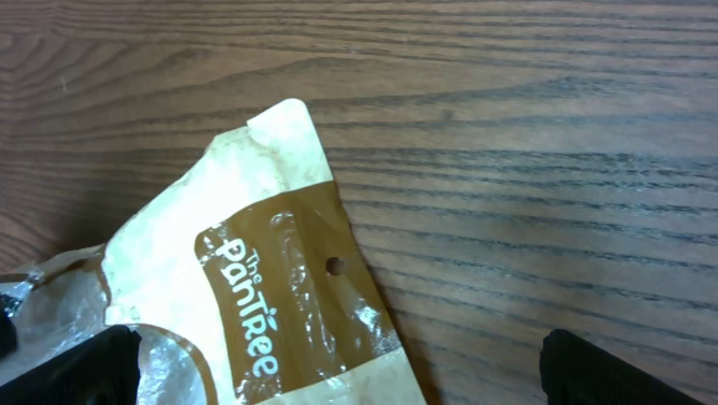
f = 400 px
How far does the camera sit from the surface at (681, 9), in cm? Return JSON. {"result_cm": 12.4}
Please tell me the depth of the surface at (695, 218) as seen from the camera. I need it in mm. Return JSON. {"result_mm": 117}
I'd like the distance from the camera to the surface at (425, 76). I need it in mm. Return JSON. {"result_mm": 155}
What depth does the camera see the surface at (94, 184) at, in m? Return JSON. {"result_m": 0.227}
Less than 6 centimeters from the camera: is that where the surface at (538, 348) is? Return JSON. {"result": false}
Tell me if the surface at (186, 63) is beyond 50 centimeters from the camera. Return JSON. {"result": false}
